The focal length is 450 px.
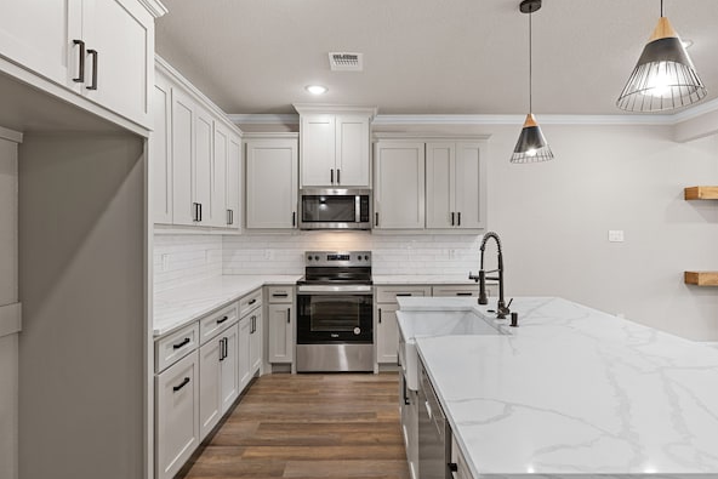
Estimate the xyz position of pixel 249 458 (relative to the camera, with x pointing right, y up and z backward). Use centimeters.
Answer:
(-65, -130, -268)

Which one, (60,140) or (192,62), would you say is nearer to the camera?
(60,140)

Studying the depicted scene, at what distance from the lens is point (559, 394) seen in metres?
1.13

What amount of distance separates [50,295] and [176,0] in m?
1.69

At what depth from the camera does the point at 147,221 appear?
6.16 ft

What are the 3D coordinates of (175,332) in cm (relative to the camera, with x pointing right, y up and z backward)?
(-92, -47, -227)

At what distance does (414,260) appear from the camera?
487cm

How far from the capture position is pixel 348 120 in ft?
14.5

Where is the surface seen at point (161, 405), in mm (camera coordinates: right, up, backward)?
(-930, -785, -2144)

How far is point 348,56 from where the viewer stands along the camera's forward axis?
322cm

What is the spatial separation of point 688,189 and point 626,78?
6.11 ft

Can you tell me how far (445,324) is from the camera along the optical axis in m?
2.59

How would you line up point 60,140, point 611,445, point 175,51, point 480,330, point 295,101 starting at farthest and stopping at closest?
point 295,101 → point 175,51 → point 480,330 → point 60,140 → point 611,445

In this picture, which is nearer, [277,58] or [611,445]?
[611,445]

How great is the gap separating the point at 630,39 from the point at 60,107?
3.25m

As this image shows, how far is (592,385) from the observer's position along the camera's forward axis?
119cm

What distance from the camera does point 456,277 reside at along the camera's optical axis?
4.74m

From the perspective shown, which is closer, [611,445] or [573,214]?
[611,445]

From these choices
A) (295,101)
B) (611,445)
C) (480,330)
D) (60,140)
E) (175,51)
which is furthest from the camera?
(295,101)

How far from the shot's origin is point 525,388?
1.17 meters

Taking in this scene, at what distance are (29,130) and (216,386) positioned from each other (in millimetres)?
1839

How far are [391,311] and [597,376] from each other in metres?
3.06

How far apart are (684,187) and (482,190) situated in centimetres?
227
